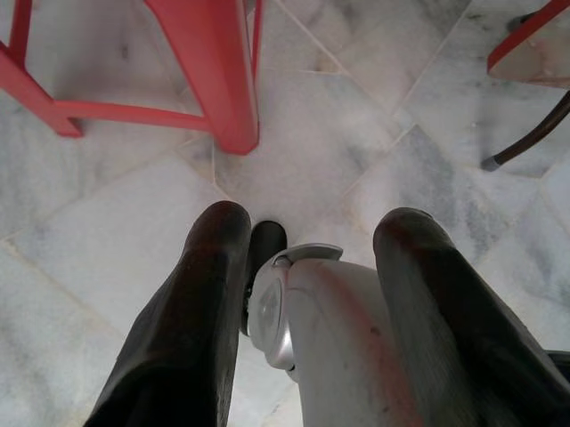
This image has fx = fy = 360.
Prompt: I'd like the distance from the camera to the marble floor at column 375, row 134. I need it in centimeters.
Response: 67.1 centimeters

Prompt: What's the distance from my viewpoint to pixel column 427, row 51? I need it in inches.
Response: 27.0 inches

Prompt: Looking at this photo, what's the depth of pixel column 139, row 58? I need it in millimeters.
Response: 626 millimeters

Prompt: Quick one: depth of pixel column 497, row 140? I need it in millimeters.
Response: 697 millimeters

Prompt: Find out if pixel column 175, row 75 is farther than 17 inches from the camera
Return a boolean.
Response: true

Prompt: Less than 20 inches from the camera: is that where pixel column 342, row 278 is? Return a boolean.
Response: true

